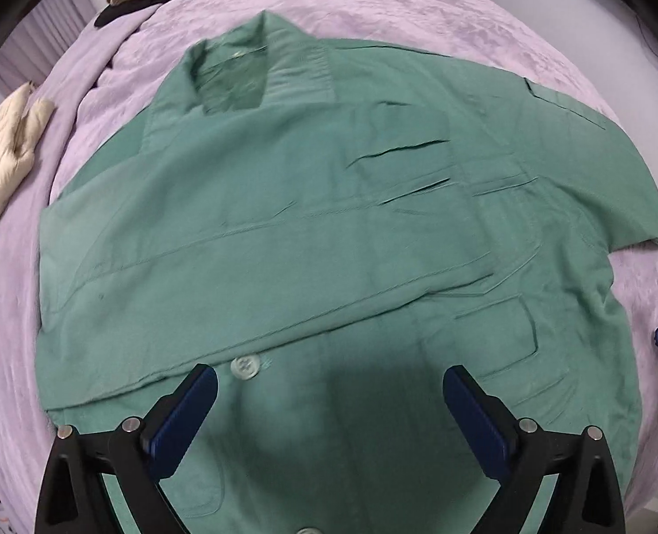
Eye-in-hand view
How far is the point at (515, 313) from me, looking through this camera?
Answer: 151 mm
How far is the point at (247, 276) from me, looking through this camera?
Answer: 165 mm
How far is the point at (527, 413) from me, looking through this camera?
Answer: 123 mm
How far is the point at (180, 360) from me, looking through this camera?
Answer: 151 mm
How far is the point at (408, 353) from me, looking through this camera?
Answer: 148 mm
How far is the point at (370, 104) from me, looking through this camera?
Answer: 198 mm
